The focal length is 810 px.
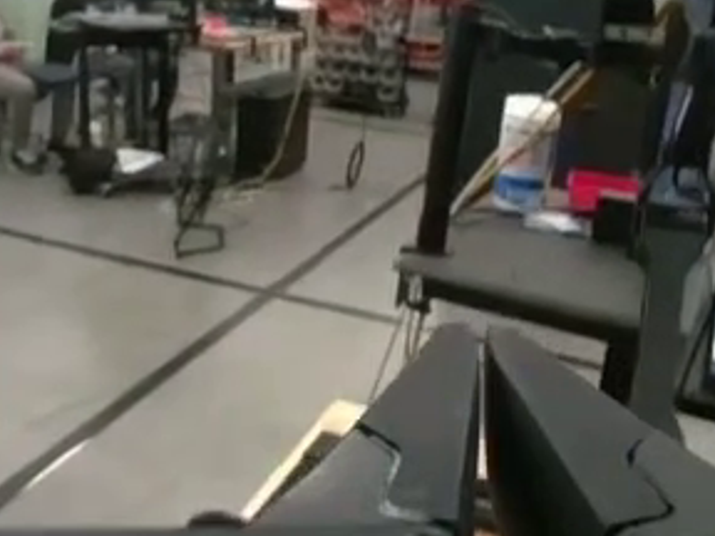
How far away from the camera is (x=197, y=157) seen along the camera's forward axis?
411.2cm

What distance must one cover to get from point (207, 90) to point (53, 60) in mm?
807

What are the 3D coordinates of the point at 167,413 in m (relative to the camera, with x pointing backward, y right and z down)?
(-2.552, -0.581, 0.445)

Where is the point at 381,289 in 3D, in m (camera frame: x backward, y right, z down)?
(-3.441, 0.106, 0.086)

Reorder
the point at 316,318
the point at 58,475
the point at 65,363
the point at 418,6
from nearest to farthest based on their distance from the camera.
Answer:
the point at 58,475
the point at 65,363
the point at 316,318
the point at 418,6

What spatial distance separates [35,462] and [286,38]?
111.34 inches

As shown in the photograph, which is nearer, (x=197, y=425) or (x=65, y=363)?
(x=197, y=425)

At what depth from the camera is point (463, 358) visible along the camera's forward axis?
9.3 cm

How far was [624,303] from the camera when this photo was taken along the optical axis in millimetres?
1147

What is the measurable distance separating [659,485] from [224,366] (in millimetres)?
2808

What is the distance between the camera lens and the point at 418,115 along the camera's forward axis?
5.720 m

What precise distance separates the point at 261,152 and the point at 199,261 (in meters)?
1.103

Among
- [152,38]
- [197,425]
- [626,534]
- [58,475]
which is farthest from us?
[152,38]

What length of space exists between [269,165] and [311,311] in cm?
155.2

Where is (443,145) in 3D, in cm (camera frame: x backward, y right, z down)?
(-121.6, 13.2, -18.8)

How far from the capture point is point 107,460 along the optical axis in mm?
2325

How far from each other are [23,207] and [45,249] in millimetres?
545

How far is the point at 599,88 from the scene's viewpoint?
133.0cm

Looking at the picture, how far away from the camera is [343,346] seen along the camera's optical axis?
297.5 centimetres

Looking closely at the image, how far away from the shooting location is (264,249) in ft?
12.373

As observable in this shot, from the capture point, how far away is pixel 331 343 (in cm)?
299.0

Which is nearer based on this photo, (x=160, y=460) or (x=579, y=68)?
(x=579, y=68)

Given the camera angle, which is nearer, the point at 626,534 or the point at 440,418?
the point at 626,534
